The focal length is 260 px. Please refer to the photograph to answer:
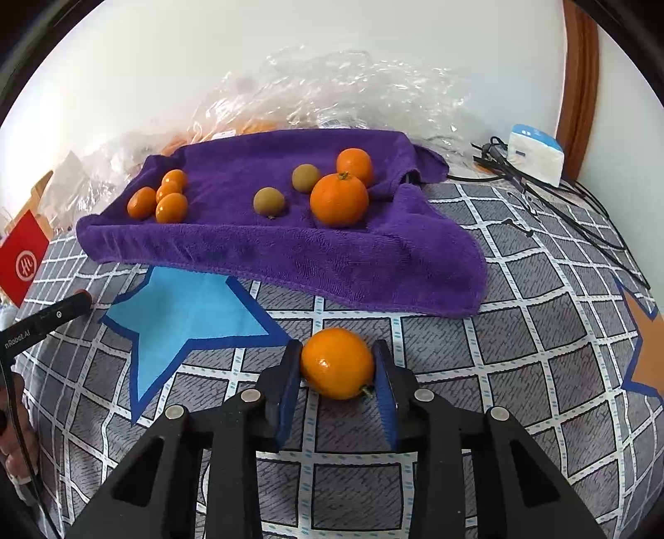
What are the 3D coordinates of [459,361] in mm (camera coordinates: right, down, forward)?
(63, 40, 117)

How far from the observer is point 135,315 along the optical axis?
14.8 centimetres

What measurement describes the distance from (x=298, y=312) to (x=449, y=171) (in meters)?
0.236

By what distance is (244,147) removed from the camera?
11.48 inches

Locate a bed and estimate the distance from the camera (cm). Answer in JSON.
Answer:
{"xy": [519, 373], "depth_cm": 10.5}

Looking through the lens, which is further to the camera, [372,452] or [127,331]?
[127,331]

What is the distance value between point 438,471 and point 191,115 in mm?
600

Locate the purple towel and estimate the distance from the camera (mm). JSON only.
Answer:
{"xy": [291, 253], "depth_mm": 139}

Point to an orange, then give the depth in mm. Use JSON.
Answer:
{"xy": [337, 363], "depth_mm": 99}

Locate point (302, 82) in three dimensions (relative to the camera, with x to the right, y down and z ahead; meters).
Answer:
(-0.054, -0.315, 0.311)

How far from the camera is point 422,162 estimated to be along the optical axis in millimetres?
246

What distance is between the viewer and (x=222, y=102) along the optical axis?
31.7cm

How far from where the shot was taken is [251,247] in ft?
0.469

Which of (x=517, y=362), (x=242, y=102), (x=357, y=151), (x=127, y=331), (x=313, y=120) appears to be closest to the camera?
(x=517, y=362)

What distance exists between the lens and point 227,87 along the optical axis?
29.8 cm

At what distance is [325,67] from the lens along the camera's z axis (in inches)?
11.85

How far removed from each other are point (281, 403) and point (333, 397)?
0.032 meters

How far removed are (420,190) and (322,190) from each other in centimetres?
6.8

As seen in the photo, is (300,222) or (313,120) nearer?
(300,222)

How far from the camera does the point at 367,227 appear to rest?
18.0 cm
